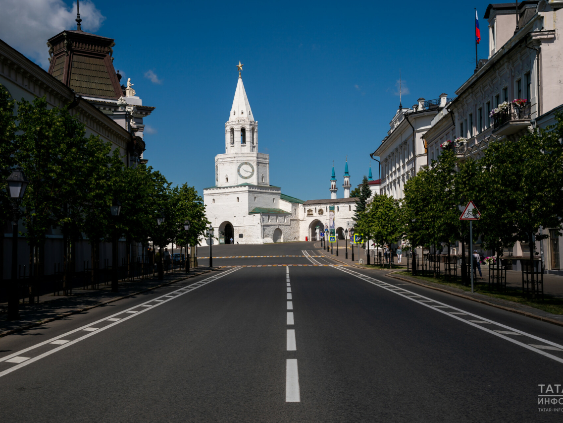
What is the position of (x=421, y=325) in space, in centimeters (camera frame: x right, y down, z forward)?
(290, 235, 1132)

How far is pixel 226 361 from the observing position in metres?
7.68

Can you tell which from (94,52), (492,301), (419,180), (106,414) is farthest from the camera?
(94,52)

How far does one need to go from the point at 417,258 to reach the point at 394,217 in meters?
3.43

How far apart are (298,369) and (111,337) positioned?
179 inches

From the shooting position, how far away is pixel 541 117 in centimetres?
2710

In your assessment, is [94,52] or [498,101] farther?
[94,52]

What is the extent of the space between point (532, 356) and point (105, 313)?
1080 cm

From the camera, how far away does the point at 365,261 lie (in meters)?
54.7

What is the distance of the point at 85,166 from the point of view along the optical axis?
64.2ft

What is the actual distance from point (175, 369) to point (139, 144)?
1824 inches

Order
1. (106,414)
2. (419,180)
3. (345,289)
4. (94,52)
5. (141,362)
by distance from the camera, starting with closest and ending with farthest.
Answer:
(106,414) → (141,362) → (345,289) → (419,180) → (94,52)

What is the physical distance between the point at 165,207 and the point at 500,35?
979 inches

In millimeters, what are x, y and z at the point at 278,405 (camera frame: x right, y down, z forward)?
(-36, 1961, 5493)

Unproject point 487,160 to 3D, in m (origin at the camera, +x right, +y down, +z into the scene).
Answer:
(7.36, -1.82, 19.53)

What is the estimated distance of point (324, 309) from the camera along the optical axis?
14.2 metres

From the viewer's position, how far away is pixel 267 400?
5.68m

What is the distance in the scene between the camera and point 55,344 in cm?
958

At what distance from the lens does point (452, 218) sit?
24.0 metres

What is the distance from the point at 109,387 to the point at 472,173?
68.3 ft

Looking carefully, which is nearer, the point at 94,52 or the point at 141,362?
the point at 141,362

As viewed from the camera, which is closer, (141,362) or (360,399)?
(360,399)

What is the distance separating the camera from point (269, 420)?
5.01 m
